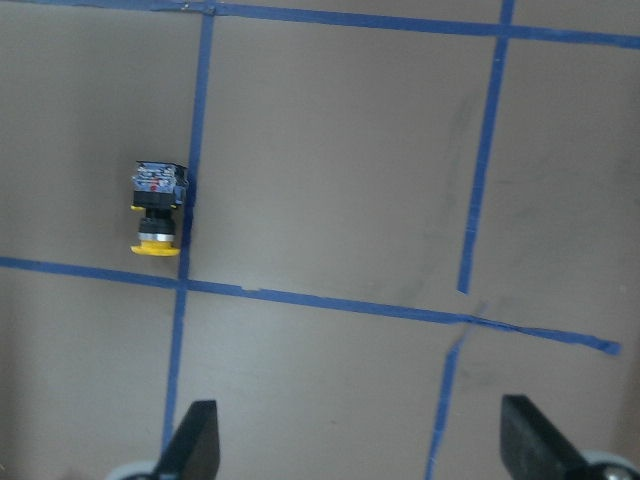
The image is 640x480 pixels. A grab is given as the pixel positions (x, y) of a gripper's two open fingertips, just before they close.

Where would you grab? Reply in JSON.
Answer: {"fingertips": [[129, 200], [196, 219]]}

